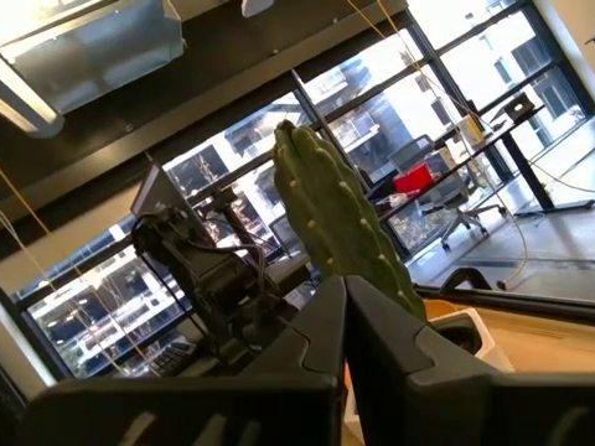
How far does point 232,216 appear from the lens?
1.692m

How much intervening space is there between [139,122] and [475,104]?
3.218m

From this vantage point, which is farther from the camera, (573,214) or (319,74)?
(319,74)

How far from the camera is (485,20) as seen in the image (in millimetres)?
4153

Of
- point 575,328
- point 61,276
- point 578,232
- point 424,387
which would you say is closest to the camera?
point 424,387

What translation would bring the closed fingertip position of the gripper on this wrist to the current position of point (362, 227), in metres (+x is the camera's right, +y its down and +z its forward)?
(0.037, -0.015, 0.202)

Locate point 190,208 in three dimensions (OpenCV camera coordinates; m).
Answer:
(-0.355, -0.047, 1.354)

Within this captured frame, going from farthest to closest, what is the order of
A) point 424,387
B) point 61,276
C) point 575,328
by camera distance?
1. point 61,276
2. point 575,328
3. point 424,387

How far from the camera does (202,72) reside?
3717mm

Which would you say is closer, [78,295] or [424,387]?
[424,387]

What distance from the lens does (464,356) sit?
0.064m

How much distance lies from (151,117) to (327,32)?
6.132ft

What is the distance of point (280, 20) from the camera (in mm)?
3874

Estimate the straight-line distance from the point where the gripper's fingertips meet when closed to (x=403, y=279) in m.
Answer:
0.227

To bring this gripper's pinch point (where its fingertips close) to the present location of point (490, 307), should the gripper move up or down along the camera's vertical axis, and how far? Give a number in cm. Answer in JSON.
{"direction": "down", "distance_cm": 11.6}

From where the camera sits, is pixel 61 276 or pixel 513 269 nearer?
pixel 513 269

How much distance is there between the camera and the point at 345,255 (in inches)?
12.25

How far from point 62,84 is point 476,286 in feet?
10.534

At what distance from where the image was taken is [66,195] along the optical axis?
3.509 meters

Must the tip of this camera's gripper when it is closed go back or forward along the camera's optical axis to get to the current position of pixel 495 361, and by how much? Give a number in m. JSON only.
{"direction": "forward", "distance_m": 0.172}

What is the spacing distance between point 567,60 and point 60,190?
204.54 inches

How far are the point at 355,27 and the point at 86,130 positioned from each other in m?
2.701

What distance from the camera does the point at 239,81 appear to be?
376.6cm

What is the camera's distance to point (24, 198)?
3415 millimetres

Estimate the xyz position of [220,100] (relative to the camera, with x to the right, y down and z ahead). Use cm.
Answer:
(-70.6, -111.9, 372.2)

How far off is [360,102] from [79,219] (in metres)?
2.787

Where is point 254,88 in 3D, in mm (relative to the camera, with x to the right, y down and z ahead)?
(-394, -1254, 3779)
